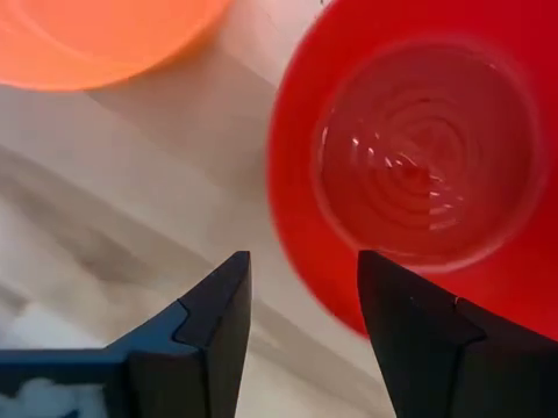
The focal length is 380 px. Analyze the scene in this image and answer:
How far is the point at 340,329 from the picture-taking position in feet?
0.53

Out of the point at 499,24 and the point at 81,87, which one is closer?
the point at 81,87

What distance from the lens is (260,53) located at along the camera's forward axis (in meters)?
0.14

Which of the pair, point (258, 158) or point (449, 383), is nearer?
point (449, 383)

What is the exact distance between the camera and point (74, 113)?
147 millimetres

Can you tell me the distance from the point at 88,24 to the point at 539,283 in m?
0.19

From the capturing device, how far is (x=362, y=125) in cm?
14.5

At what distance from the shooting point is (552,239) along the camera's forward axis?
0.13 meters

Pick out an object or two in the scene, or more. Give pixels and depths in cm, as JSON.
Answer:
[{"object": "red bowl", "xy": [431, 151], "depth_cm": 14.7}]

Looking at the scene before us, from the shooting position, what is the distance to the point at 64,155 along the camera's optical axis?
0.15 m

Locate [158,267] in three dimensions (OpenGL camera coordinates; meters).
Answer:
(-0.050, -0.024, -0.158)

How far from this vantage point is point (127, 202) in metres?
0.15

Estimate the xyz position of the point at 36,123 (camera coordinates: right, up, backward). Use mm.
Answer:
(-96, 34, -148)

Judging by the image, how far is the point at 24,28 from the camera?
0.445ft

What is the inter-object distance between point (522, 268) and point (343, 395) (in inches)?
3.55

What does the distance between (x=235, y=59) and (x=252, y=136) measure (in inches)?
1.16

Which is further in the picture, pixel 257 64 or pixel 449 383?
pixel 257 64

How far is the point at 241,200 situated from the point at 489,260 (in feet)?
0.33
